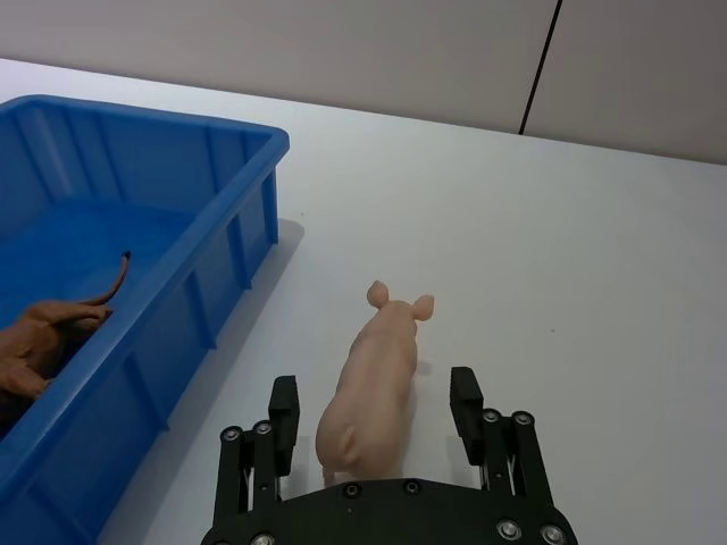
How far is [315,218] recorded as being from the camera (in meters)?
0.322

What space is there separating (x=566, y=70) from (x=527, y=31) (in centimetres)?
5.4

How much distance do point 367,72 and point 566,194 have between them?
9.39 inches

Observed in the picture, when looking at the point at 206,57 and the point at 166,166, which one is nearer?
the point at 166,166

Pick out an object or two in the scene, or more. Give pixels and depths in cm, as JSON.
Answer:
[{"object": "pig", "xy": [385, 341], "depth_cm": 17.9}]

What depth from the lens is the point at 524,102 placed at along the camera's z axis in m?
0.450

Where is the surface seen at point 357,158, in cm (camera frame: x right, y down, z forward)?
(-0.4, -10.1, 39.5)

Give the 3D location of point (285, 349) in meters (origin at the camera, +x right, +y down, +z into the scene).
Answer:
(-0.039, 0.039, 0.233)

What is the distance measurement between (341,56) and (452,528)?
0.457 m

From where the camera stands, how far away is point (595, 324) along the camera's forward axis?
0.258 metres

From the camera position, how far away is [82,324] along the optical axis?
20.8 cm

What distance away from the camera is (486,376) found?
22.7cm

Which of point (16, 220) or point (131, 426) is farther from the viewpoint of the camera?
point (16, 220)

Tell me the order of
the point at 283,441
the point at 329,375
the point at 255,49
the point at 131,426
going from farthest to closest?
the point at 255,49
the point at 329,375
the point at 131,426
the point at 283,441

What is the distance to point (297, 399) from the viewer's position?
0.538 ft

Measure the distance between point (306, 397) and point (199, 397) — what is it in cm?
4.9

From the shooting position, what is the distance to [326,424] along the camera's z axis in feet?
0.495

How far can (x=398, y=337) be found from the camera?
18.2cm
